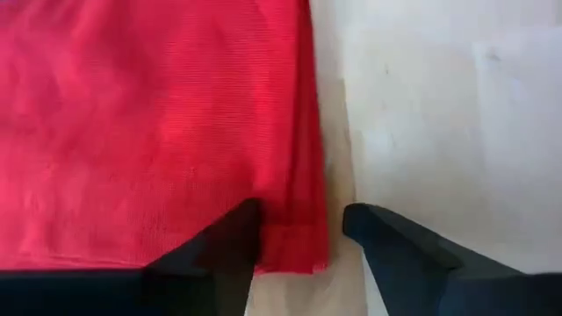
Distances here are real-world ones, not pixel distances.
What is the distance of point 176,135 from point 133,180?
24 millimetres

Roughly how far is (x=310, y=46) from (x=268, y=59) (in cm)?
1.6

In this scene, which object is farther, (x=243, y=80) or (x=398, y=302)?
(x=243, y=80)

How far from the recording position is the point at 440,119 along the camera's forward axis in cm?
9.5

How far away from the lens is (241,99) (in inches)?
4.26

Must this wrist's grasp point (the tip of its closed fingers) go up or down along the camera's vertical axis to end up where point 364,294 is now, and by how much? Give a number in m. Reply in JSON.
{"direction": "down", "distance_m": 0.030}

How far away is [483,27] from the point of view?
0.303 ft

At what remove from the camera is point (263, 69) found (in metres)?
0.11

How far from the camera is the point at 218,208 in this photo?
0.348ft

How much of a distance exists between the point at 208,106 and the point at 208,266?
0.222 ft

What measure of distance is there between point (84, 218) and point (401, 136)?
12.4 cm

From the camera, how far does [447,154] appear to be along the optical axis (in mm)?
96

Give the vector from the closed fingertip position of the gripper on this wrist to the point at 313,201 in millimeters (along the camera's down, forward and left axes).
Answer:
(-4, -5, -1)

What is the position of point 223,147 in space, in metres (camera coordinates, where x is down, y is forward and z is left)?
(-0.005, 0.108, 0.023)

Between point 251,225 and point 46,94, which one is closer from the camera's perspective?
point 251,225

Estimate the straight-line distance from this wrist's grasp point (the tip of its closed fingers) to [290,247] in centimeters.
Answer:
1.6

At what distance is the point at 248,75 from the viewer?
4.24 inches

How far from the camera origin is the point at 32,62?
0.12m

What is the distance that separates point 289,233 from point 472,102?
0.08 metres

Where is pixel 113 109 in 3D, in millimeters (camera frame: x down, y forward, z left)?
(-21, 112, 67)

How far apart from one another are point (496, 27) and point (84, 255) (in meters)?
0.17

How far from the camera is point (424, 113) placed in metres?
0.10

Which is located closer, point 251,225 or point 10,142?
point 251,225

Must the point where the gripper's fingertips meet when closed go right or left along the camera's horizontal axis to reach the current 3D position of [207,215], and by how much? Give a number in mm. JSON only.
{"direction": "left", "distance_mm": 38}

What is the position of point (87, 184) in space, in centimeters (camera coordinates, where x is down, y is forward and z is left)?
(1.0, 11.2, 7.8)
